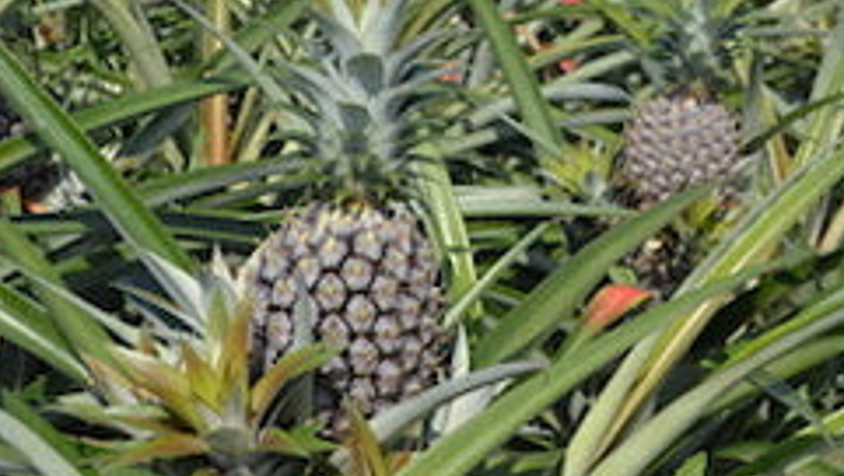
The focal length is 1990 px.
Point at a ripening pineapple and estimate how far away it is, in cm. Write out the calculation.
Pixel: (355, 225)
Edge pixels: (344, 418), (362, 8)
Size in pixels = √((362 - 344)² + (418 - 8)²) = 410 px
True size ≈ 27.0 cm
Distance = focal length × true size / size in pixels = 1990 × 27.0 / 410 = 131.0 cm
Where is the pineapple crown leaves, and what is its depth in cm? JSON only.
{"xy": [208, 407], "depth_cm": 115.7}
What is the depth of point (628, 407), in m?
1.425
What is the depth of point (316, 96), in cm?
145.1
